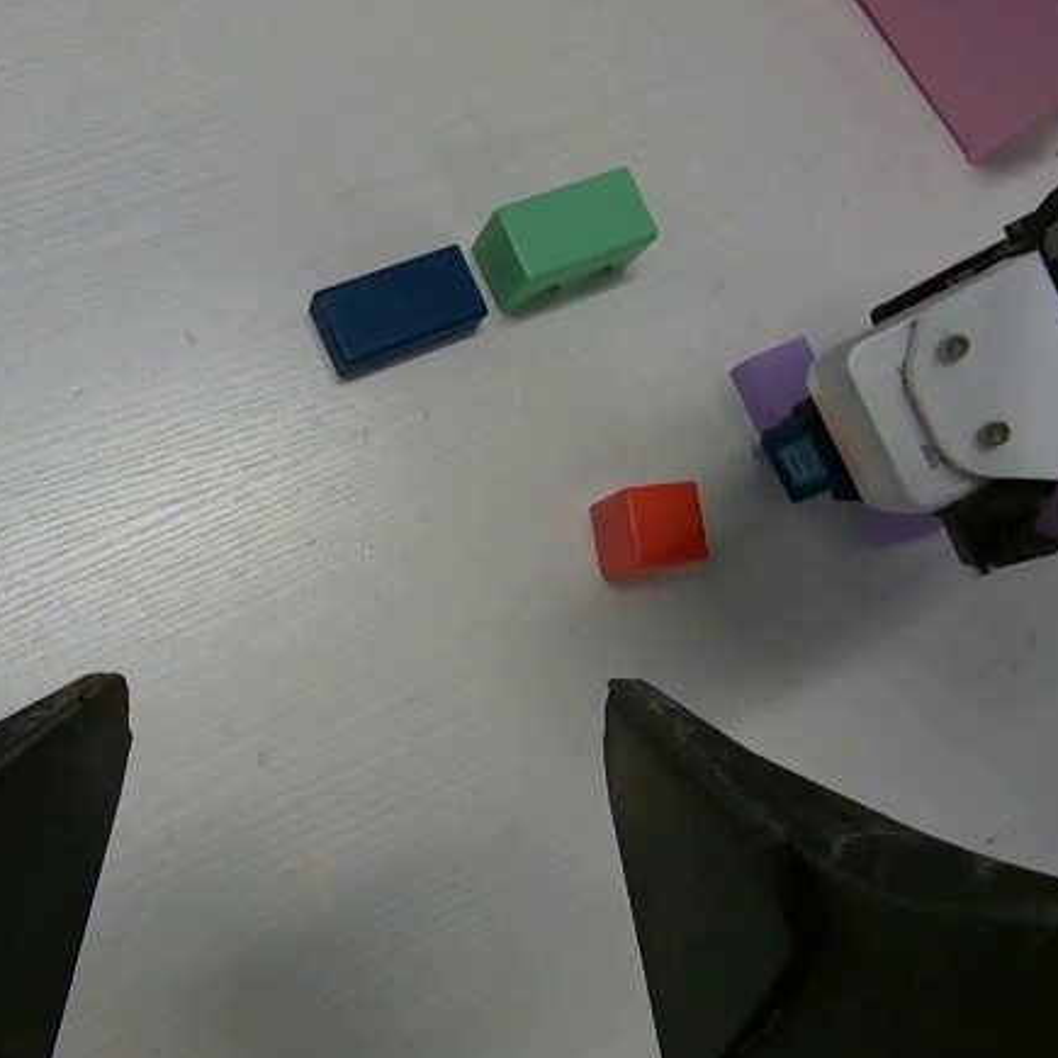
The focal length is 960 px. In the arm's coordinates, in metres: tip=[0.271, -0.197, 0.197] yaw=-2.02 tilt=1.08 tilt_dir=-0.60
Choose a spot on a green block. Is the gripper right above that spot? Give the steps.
Green block: at (550, 242)
Going straight down, the gripper lands at: (238, 731)
Error right in the image ≈ 0.103 m
Error up in the image ≈ 0.175 m
Image right, in the arm's axes = (cos(yaw), sin(yaw)) = (cos(-2.02), sin(-2.02)) = (-0.434, -0.901)
Image up, in the arm's axes = (-sin(yaw), cos(yaw)) = (0.901, -0.434)
Move = error right × image right + error up × image up = 0.103 × (-0.434, -0.901) + 0.175 × (0.901, -0.434) = (0.113, -0.169) m
New position = tip + move = (0.271, -0.197) + (0.113, -0.169) = (0.384, -0.366) m
Length of the move = √(0.113² + (-0.169)²) = 0.203 m
Lined up (within 0.02 m)? 0.203 ≥ 0.02, so no
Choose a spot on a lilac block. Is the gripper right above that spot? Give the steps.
Lilac block: at (772, 380)
Going straight down, the gripper lands at: (238, 731)
Error right in the image ≈ 0.202 m
Error up in the image ≈ 0.138 m
Image right, in the arm's axes = (cos(yaw), sin(yaw)) = (cos(-2.02), sin(-2.02)) = (-0.434, -0.901)
Image up, in the arm's axes = (-sin(yaw), cos(yaw)) = (0.901, -0.434)
Move = error right × image right + error up × image up = 0.202 × (-0.434, -0.901) + 0.138 × (0.901, -0.434) = (0.037, -0.242) m
New position = tip + move = (0.271, -0.197) + (0.037, -0.242) = (0.308, -0.439) m
Length of the move = √(0.037² + (-0.242)²) = 0.245 m
Lined up (within 0.02 m)? 0.245 ≥ 0.02, so no
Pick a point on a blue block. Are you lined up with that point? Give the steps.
Blue block: at (421, 302)
Going straight down, the gripper lands at: (238, 731)
Error right in the image ≈ 0.060 m
Error up in the image ≈ 0.154 m
Image right, in the arm's axes = (cos(yaw), sin(yaw)) = (cos(-2.02), sin(-2.02)) = (-0.434, -0.901)
Image up, in the arm's axes = (-sin(yaw), cos(yaw)) = (0.901, -0.434)
Move = error right × image right + error up × image up = 0.060 × (-0.434, -0.901) + 0.154 × (0.901, -0.434) = (0.113, -0.121) m
New position = tip + move = (0.271, -0.197) + (0.113, -0.121) = (0.384, -0.318) m
Length of the move = √(0.113² + (-0.121)²) = 0.166 m
Lined up (within 0.02 m)? 0.166 ≥ 0.02, so no
